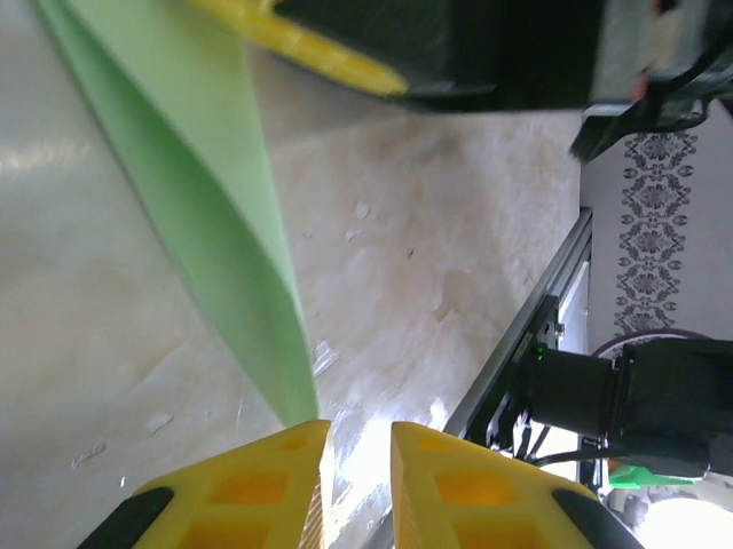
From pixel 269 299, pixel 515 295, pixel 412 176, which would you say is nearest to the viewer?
pixel 269 299

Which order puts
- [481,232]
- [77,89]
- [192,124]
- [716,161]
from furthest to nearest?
1. [716,161]
2. [481,232]
3. [192,124]
4. [77,89]

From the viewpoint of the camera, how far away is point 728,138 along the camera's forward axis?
1.557 ft

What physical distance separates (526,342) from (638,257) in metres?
0.317

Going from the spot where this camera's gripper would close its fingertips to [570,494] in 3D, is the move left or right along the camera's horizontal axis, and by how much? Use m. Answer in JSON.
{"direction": "right", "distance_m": 0.029}

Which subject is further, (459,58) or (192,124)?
(192,124)

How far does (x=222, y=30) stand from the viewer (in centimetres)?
11.6

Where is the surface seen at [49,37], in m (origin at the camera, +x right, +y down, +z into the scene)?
(-0.059, -0.046, 0.085)

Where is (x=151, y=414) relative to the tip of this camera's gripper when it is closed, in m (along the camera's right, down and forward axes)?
(-0.052, -0.001, 0.017)

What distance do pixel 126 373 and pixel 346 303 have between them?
0.084 metres

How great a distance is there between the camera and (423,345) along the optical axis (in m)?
0.228

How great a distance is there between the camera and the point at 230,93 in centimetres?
12.0

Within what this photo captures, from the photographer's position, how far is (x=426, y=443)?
8.0 cm

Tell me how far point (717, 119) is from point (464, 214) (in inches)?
16.14

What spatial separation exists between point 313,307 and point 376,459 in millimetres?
88

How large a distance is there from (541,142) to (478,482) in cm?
35.1

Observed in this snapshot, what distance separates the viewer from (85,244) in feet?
0.309

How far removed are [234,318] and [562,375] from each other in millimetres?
293

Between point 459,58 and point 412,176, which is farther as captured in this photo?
point 412,176

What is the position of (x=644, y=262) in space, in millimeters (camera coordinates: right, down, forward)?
(368, -20, 576)

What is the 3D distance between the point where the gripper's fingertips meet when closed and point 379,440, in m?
0.116

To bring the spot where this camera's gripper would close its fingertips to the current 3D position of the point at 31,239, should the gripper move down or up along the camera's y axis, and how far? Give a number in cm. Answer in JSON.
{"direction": "up", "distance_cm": 4.2}

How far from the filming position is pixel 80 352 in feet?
0.313

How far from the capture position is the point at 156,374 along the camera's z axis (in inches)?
4.36

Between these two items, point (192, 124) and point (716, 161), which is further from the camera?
point (716, 161)

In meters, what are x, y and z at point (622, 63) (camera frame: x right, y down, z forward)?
(0.045, -0.037, 0.076)

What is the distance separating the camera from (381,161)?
0.182m
